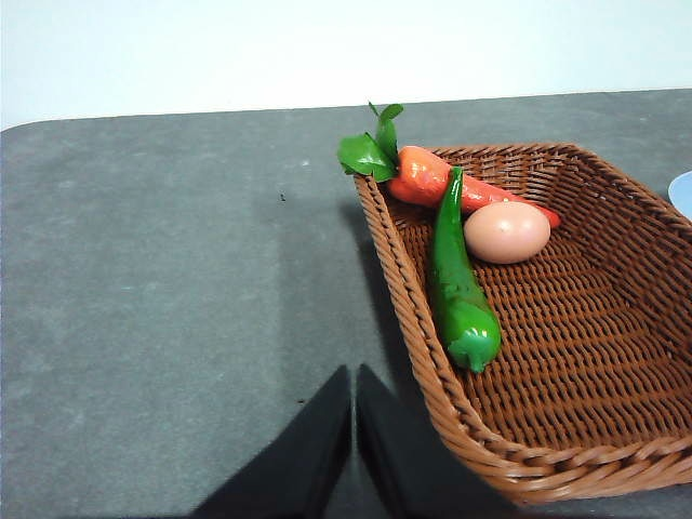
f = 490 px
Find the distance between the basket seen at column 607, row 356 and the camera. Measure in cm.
approximately 28.2cm

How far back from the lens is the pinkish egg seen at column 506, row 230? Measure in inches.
approximately 13.2in

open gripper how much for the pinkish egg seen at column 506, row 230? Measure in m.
approximately 0.059m

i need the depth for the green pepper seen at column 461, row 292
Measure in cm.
approximately 27.8cm

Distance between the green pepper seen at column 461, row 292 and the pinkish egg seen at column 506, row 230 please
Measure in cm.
approximately 8.2cm

